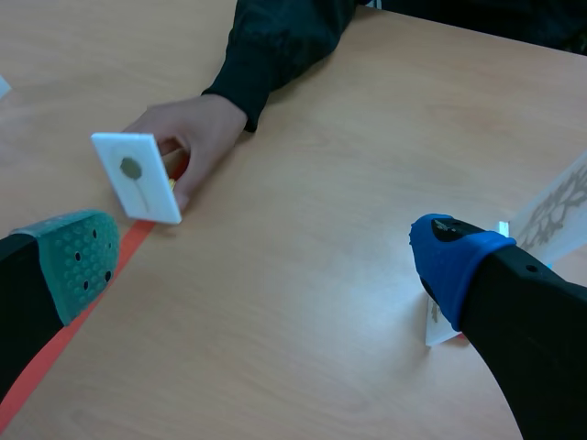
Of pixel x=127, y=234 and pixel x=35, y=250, pixel x=35, y=250 is higher.
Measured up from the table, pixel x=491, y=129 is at 0 millimetres.
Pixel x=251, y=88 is 54 millimetres above the table.
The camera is 314 millimetres above the table.
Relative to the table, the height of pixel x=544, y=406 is 236 millimetres.
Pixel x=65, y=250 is 228 millimetres above the table.
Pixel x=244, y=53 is 69 millimetres above the table.
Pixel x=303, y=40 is 63 millimetres above the table.
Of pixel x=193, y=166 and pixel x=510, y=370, pixel x=510, y=370 is higher.
